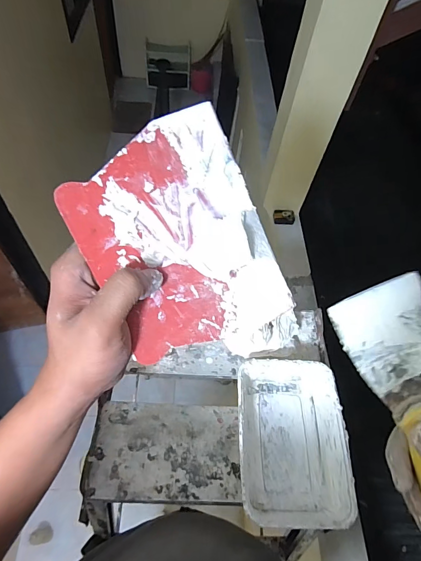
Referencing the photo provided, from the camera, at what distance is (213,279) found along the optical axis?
270mm

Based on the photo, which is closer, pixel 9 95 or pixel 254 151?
pixel 9 95

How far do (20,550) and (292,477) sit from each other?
224.0cm

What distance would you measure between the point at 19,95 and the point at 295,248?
1.702m

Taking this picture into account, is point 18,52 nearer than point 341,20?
No

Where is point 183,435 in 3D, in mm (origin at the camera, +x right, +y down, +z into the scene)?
(-33, 188, 433)

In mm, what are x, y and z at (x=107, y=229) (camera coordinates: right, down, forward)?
(-71, -35, 244)

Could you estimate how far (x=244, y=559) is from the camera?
364 millimetres

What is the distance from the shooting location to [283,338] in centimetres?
48.4

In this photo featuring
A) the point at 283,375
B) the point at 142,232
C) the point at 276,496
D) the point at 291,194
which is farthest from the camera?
the point at 291,194

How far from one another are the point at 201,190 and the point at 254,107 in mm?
2474

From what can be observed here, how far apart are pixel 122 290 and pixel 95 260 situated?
3.7cm

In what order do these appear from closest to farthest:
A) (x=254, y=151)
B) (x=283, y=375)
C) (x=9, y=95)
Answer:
1. (x=283, y=375)
2. (x=9, y=95)
3. (x=254, y=151)

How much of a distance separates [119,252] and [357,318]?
0.550ft

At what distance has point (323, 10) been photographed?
105.0 centimetres

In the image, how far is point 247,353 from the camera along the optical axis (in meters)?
0.479

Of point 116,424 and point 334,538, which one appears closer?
point 116,424

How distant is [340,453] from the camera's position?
40.0 cm

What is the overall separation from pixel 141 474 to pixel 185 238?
0.297 metres

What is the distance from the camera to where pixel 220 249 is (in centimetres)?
27.0

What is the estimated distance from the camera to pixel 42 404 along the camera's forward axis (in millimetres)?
251

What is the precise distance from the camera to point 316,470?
422mm

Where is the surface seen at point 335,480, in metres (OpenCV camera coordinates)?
(0.140, 0.223, 0.399)
